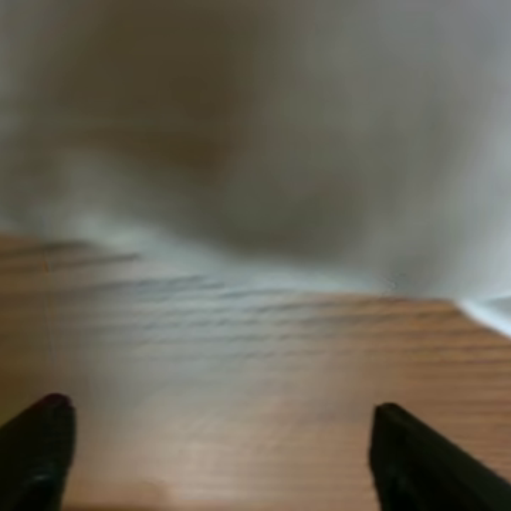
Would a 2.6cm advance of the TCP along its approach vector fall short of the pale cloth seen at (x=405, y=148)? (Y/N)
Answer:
Y
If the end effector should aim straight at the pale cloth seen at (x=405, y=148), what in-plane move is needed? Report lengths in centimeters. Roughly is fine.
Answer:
right: 5cm / up: 4cm
